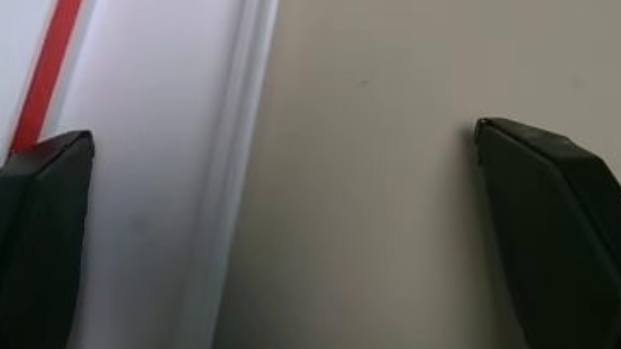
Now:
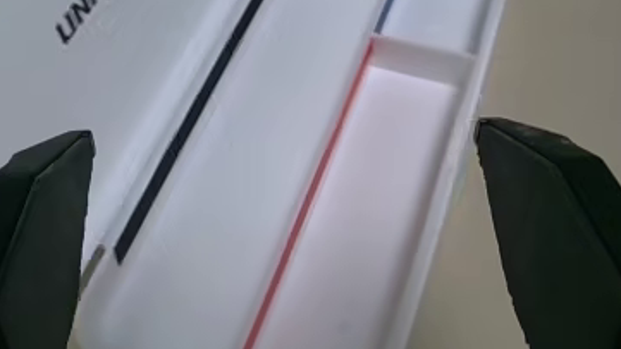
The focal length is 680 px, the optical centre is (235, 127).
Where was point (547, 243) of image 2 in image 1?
on the gripper
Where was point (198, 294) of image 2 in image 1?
out of view
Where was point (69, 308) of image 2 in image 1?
on the gripper
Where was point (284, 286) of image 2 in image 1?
out of view
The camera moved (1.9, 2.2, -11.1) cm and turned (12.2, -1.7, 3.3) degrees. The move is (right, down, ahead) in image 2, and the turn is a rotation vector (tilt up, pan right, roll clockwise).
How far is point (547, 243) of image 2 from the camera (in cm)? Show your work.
Match in image 1: it moves with the camera, so can't triangulate
Depth: about 9.5 cm
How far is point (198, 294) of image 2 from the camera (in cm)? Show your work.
Match in image 1: out of view, so can't triangulate
Depth: about 19.8 cm
